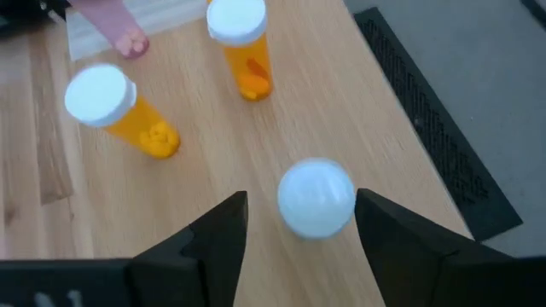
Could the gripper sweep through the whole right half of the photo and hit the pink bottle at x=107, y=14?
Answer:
no
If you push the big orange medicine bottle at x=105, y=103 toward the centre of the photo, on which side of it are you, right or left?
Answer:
left
